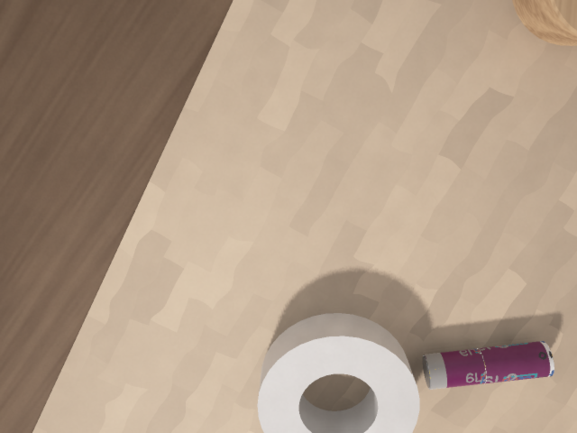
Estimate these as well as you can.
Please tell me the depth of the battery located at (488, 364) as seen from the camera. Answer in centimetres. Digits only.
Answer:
21.5
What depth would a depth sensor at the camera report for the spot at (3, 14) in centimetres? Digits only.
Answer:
19.2
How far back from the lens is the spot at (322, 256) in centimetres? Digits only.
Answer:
21.6
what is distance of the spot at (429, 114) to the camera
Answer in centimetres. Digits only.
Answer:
19.8
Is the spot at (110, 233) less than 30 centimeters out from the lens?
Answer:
yes
